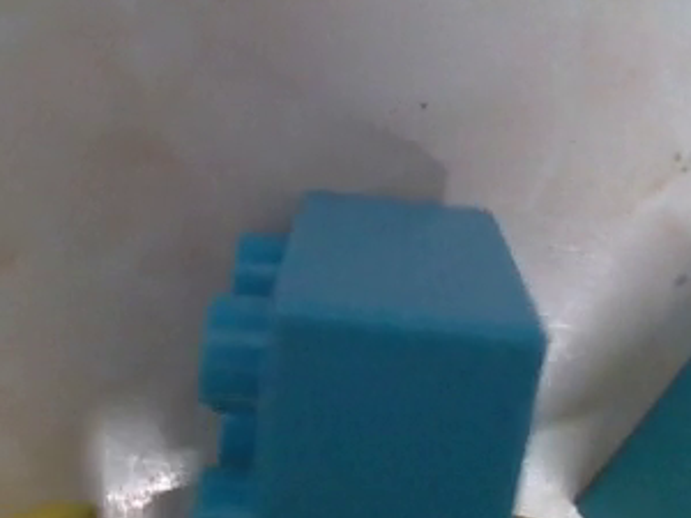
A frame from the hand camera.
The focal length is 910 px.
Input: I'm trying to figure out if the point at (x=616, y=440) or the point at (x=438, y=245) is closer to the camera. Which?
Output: the point at (x=438, y=245)
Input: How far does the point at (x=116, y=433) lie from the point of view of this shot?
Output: 0.096 m
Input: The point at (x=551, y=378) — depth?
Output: 0.106 m
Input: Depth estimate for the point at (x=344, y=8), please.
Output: 0.086 m
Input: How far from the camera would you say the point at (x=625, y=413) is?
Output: 0.110 m
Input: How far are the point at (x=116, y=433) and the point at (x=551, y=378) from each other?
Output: 0.049 m
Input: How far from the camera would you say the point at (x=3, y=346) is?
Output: 0.090 m
